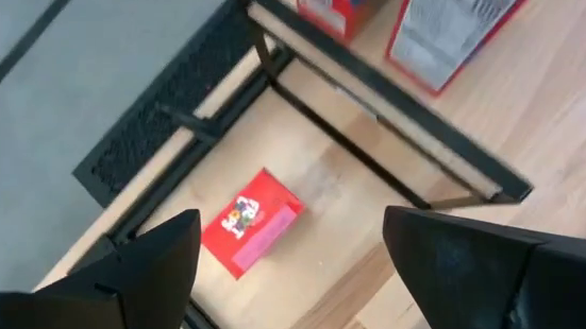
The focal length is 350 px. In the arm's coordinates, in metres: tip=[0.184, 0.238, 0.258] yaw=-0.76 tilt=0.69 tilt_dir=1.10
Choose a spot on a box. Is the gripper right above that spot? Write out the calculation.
Box: at (252, 221)
Where the gripper would land: (329, 259)
Offset right in the image ≈ -0.045 m
Offset up in the image ≈ 0.022 m
Image right, in the arm's axes = (cos(yaw), sin(yaw)) = (cos(-0.76), sin(-0.76)) = (0.725, -0.689)
Image up, in the arm's axes = (-sin(yaw), cos(yaw)) = (0.689, 0.725)
Move = offset right × image right + offset up × image up = -0.045 × (0.725, -0.689) + 0.022 × (0.689, 0.725) = (-0.017, 0.047) m
New position = tip + move = (0.184, 0.238) + (-0.017, 0.047) = (0.167, 0.285) m
Length of the move = √((-0.017)² + 0.047²) = 0.050 m
Lined up (within 0.02 m)? 0.050 ≥ 0.02, so no
